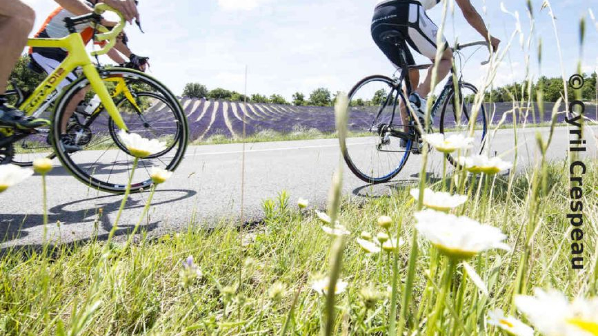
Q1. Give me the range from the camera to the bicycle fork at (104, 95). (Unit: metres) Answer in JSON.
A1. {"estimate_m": 1.98}

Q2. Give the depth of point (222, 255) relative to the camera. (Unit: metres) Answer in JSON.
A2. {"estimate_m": 1.34}

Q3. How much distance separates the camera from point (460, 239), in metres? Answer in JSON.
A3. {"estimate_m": 0.81}

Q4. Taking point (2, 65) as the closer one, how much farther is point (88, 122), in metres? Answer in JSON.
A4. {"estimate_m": 0.85}

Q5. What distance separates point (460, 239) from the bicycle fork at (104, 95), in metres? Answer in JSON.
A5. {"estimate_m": 1.77}

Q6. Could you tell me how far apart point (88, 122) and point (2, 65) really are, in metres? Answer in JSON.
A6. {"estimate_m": 0.86}

